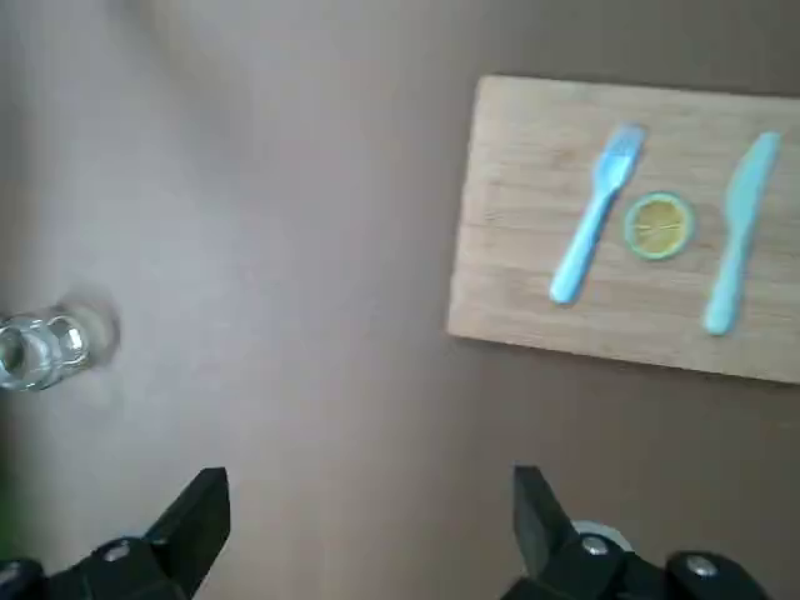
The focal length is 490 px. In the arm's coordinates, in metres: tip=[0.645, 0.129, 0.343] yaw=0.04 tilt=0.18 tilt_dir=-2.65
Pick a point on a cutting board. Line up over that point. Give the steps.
Cutting board: at (525, 200)
Going straight down, the gripper lands at: (448, 291)
Gap right in the image: about 0.072 m
Gap up in the image: about 0.088 m
Image right, in the arm's axes = (cos(yaw), sin(yaw)) = (cos(0.04), sin(0.04)) = (0.999, 0.040)
Image up, in the arm's axes = (-sin(yaw), cos(yaw)) = (-0.040, 0.999)
Move = gap right * image right + gap up * image up = 0.072 * (0.999, 0.040) + 0.088 * (-0.040, 0.999) = (0.068, 0.091) m
Goal = tip + move = (0.645, 0.129) + (0.068, 0.091) = (0.713, 0.220) m
Distance to move = sqrt(0.068^2 + 0.091^2) = 0.114 m
Already lined up (within 0.02 m)? 0.114 >= 0.02, so no
